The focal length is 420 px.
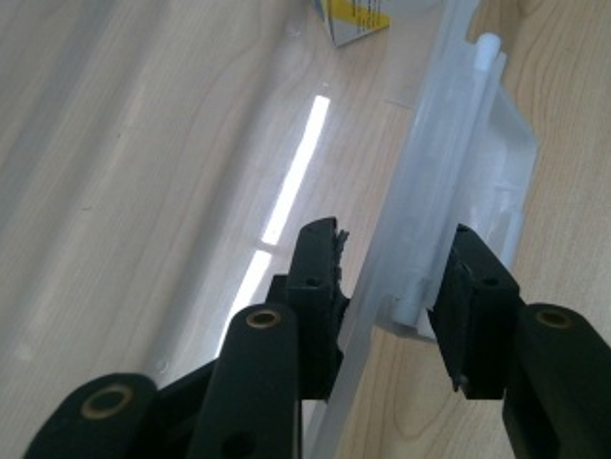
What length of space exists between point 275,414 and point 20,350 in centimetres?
18.9

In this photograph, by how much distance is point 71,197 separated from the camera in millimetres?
199

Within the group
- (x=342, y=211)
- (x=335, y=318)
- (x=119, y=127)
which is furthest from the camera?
(x=119, y=127)

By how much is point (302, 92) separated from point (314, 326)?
0.148 m

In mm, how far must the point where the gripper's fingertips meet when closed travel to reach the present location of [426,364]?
80

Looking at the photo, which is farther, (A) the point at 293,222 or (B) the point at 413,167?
(A) the point at 293,222

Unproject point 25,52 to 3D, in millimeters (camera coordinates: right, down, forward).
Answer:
(-138, -88, 217)

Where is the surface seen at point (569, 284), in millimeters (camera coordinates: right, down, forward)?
(111, 23, 165)

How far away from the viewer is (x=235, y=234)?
186mm

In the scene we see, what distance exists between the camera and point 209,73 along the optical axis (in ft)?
0.661

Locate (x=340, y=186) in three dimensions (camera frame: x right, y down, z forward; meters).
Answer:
(0.016, -0.019, 0.184)

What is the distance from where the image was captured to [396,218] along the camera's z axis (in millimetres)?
77

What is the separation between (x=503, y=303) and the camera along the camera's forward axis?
0.065m

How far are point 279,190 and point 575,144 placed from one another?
13.4 cm

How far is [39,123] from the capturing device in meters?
0.208

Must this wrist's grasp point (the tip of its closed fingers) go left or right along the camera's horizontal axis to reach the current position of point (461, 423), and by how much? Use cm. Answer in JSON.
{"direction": "right", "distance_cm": 4.4}

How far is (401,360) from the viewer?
0.169m

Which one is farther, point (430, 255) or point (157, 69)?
point (157, 69)

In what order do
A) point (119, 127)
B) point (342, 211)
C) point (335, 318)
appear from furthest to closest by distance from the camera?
point (119, 127)
point (342, 211)
point (335, 318)

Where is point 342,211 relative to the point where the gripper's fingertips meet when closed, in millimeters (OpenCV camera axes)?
(-3, -16, 70)

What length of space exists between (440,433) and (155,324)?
12.7cm

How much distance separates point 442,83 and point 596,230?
138 mm

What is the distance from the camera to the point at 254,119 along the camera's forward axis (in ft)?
0.638

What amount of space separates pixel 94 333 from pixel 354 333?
0.503 feet

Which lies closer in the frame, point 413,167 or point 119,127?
point 413,167

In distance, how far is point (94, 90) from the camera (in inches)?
8.18

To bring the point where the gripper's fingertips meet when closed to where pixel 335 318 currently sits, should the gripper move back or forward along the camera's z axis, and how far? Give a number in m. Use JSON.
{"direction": "back", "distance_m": 0.039}
